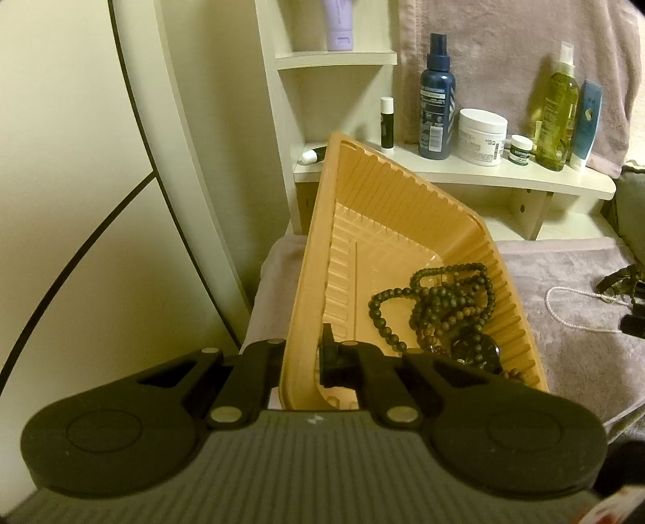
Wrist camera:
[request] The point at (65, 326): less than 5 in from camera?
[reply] no
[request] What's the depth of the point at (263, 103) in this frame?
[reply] 349 mm
